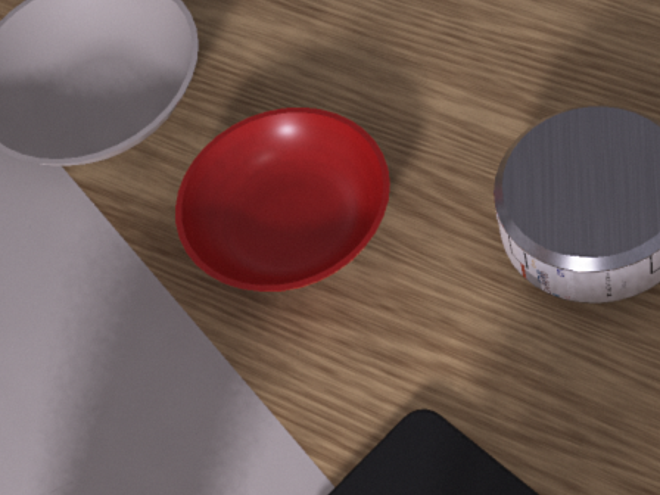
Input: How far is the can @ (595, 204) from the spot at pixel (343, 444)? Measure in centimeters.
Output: 14.6 cm.
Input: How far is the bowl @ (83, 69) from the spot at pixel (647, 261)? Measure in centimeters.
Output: 31.2 cm.
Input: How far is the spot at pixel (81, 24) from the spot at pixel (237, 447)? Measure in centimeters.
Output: 25.5 cm.
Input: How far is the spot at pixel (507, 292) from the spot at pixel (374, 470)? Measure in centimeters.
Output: 10.1 cm.
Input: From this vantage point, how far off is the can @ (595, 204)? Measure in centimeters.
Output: 61.6 cm.
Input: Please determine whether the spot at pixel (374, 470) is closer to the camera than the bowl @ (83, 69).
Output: Yes.
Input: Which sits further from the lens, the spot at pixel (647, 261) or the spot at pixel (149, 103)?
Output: The spot at pixel (149, 103).
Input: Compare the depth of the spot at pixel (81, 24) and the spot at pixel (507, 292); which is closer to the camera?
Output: The spot at pixel (507, 292).
